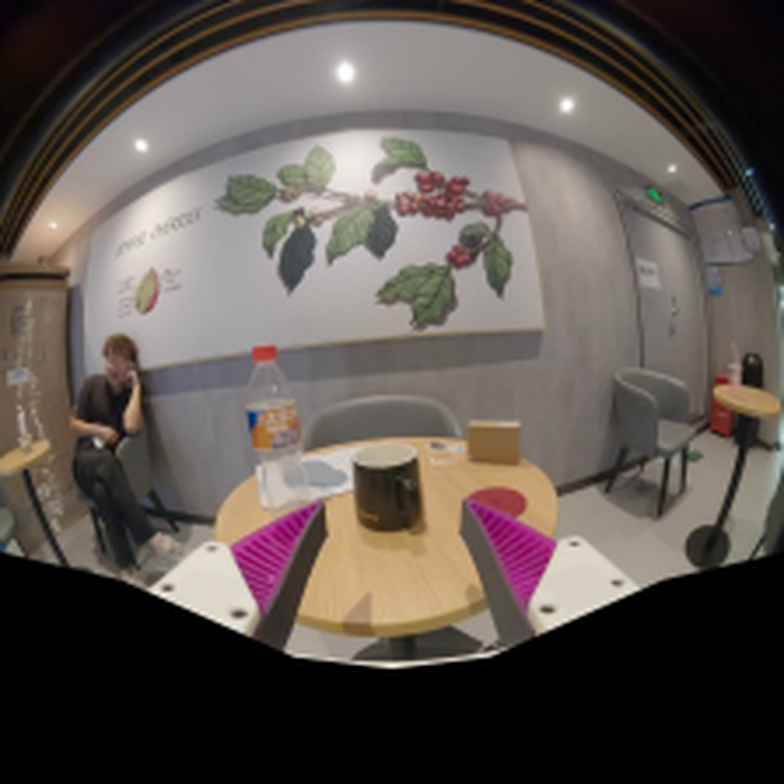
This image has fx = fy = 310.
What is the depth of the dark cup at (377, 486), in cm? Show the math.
True size ~ 7.8 cm
Endpoints: (355, 486), (418, 486)
Size in pixels = 418 - 355 = 63 px
Distance from the camera = focal length * true size / size in pixels = 310 * 7.8 / 63 = 38.4 cm
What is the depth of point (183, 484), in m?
1.532
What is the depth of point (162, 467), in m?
1.502
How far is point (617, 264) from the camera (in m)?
1.513
